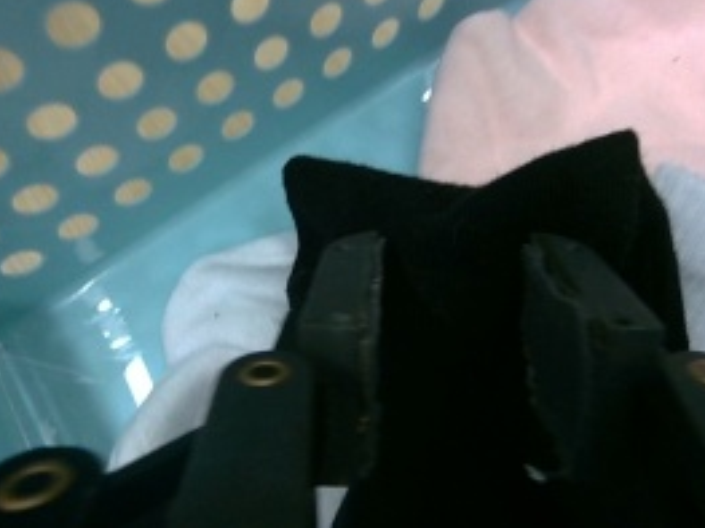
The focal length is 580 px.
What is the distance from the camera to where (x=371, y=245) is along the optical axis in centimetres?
9.2

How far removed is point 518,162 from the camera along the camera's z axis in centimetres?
14.3

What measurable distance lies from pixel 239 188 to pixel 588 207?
0.103 m

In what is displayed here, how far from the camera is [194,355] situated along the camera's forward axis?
0.450 ft

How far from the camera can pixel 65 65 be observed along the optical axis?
4.23 inches

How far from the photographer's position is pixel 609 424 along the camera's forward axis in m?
0.071

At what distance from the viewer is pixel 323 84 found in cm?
15.0

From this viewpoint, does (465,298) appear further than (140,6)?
No

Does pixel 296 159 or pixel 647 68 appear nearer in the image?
pixel 296 159

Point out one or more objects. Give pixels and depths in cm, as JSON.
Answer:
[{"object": "bunched black sock", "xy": [465, 205], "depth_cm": 8.5}, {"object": "pink sock", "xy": [692, 71], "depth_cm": 14.8}]

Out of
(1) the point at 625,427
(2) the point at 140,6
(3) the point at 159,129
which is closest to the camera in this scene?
(1) the point at 625,427

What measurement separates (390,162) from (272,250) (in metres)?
0.041

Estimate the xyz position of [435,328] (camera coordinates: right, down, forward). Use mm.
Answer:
(12, 9, 86)

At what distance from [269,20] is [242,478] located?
100mm

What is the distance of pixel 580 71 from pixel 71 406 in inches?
6.26

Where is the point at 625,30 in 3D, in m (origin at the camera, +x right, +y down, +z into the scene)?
(0.075, -0.064, 0.152)

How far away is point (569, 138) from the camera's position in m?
0.147

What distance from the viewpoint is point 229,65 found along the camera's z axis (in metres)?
0.128
